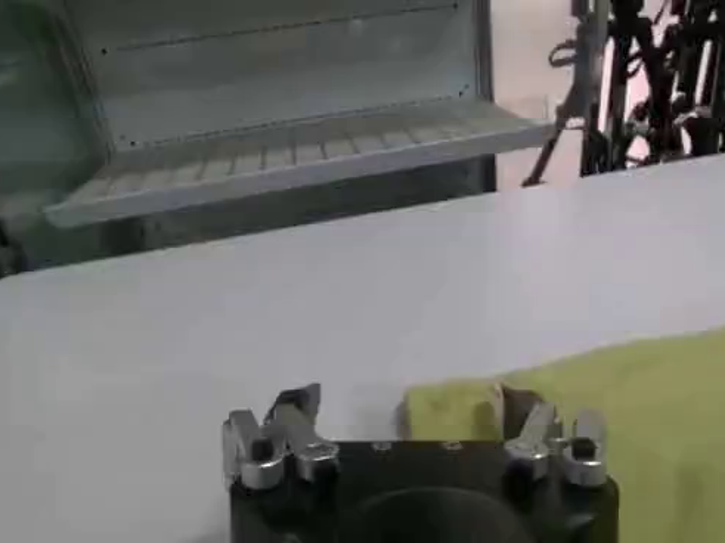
front-most of the point at (690, 437), the point at (266, 340)	The point at (690, 437)
farther of the point at (217, 300) and the point at (490, 39)	The point at (490, 39)
more distant of the point at (337, 225) / the point at (682, 98)	The point at (682, 98)
the point at (95, 503) z-depth	204 mm
